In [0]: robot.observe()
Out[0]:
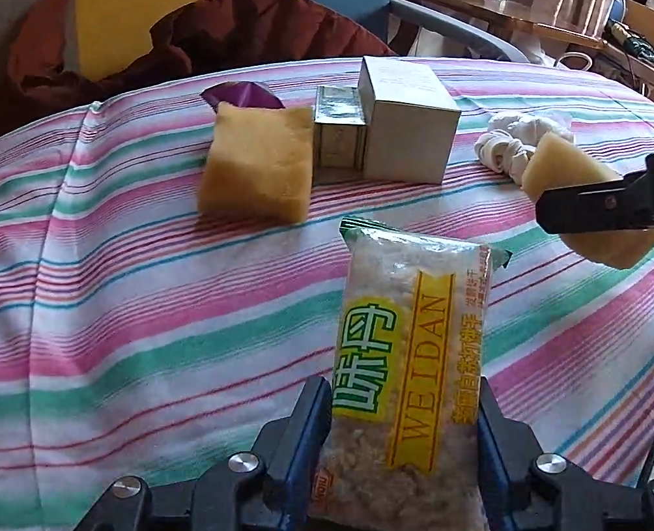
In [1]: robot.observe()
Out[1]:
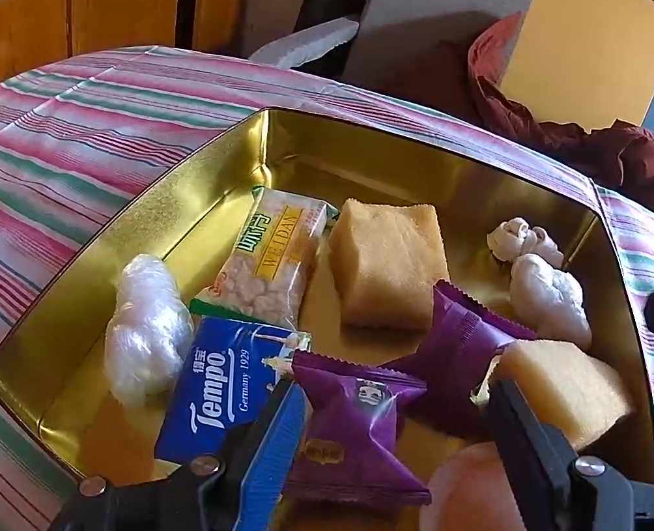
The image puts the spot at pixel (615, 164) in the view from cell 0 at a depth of 29.6 cm.
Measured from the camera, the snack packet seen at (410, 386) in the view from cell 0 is 9.7 cm away.
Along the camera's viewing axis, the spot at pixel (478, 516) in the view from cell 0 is 8.0 cm out.
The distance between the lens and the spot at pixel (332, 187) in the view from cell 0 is 22.4 cm.
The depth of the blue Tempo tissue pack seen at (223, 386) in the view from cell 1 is 15.1 cm.
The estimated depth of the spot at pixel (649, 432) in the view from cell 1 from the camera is 12.0 cm.
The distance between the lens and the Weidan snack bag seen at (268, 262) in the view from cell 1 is 20.6 cm.
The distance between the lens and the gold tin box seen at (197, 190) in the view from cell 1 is 25.1 cm.
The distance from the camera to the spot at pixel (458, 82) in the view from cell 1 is 65.9 cm.
